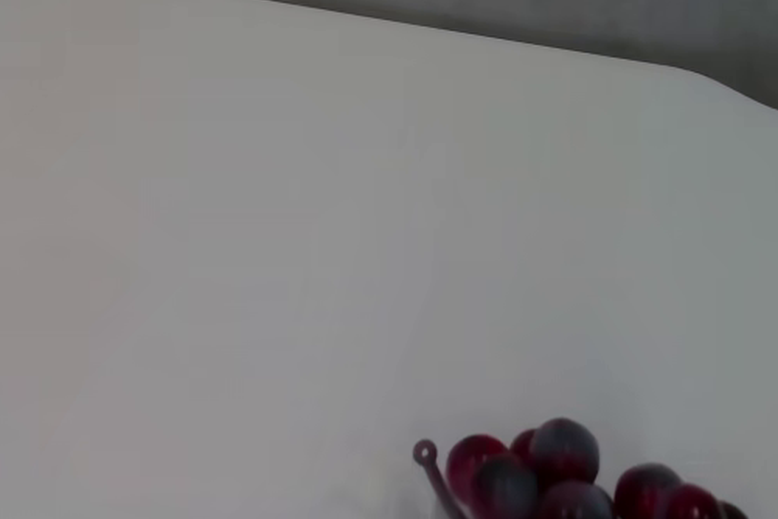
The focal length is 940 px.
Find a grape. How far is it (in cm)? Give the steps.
Pixel: (469, 454)
Edge pixels: (450, 490), (488, 435)
Apparent size = √((488 - 450)² + (490 - 435)²) = 67 px
True size ≈ 1.6 cm
Depth = focal length × true size / apparent size = 940 × 1.6 / 67 = 22.4 cm
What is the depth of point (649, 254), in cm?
34.9
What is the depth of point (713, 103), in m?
0.423
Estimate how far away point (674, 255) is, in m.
0.349
